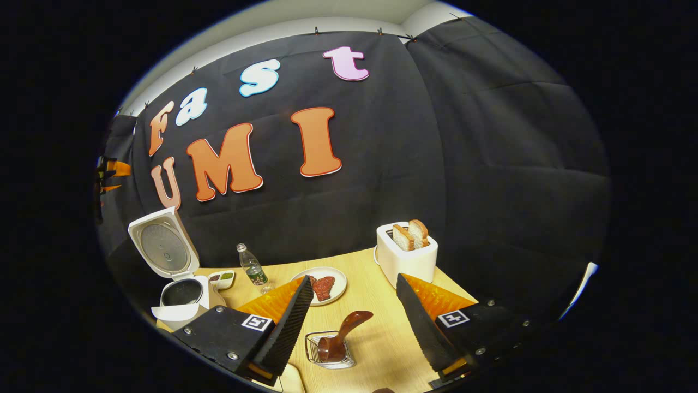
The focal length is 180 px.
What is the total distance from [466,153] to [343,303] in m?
0.77

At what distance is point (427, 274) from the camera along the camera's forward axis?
1.251 ft

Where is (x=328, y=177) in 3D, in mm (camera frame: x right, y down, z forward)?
(-85, -104, 669)

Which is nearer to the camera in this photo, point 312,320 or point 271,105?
point 312,320

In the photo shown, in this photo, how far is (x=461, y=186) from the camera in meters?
0.64

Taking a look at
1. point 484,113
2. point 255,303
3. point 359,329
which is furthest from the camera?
point 484,113

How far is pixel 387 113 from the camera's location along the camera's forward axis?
2.105 feet

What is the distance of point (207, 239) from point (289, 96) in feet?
2.79

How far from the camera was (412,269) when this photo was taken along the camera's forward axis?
0.37 meters

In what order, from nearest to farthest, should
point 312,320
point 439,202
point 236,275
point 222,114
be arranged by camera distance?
point 312,320 → point 222,114 → point 236,275 → point 439,202

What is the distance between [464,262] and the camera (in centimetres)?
65.4

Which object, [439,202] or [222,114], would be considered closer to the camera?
[222,114]

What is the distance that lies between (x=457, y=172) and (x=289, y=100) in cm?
78.7

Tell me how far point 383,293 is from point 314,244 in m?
0.40

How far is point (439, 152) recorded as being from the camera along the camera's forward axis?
2.352ft

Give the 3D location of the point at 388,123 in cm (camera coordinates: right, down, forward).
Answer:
(16.0, -36.6, 65.3)

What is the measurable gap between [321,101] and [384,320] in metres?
0.84

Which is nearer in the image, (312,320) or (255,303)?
(255,303)

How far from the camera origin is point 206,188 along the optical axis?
22.57 inches

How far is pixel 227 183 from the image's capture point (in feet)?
1.94

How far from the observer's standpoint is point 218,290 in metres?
0.47

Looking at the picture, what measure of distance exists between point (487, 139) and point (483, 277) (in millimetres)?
671

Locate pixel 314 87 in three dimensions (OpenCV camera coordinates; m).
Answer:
(-0.146, -0.528, 0.564)
